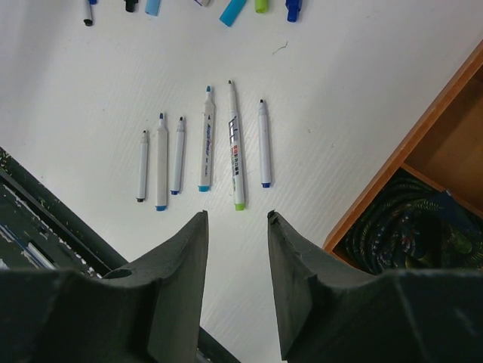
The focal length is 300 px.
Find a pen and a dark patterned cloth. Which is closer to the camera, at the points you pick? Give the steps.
Pen: at (234, 126), depth ≈ 29.9 cm
Dark patterned cloth: at (413, 227), depth ≈ 18.9 cm
Compare the depths: 18.9 < 29.9
Answer: dark patterned cloth
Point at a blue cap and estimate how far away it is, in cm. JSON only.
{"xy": [153, 10], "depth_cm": 32.5}
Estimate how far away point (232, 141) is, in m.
0.299
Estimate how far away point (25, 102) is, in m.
0.427
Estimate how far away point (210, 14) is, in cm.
30.4
